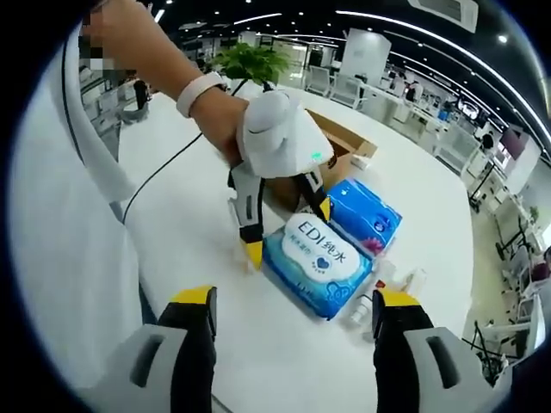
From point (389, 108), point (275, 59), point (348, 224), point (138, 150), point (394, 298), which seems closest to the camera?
point (394, 298)

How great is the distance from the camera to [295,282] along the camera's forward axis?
21.4 cm

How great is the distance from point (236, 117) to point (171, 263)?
23.5cm

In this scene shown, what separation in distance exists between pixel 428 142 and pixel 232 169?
9.839 ft

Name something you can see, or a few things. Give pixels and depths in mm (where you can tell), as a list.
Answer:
- brown shoe box [344,142]
- blue tissue pack [367,214]: 271 mm
- wet wipes pack [318,262]: 208 mm

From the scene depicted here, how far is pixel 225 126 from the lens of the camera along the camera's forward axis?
0.162 m

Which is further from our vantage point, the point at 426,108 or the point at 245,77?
the point at 426,108

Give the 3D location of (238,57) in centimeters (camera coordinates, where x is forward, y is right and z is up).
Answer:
(58.7, -22.8, 69.5)

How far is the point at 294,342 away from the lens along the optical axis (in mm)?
190

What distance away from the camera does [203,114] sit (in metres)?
0.158

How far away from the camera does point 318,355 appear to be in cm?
17.9

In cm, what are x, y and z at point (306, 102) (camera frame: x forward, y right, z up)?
(88.2, 10.5, 59.2)

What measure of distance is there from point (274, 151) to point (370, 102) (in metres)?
3.205

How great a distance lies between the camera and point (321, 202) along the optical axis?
0.252 m

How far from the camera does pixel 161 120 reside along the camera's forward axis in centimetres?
60.9

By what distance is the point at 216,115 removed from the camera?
158mm

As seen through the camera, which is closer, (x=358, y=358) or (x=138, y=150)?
(x=358, y=358)

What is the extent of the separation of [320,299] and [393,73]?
549.2 centimetres
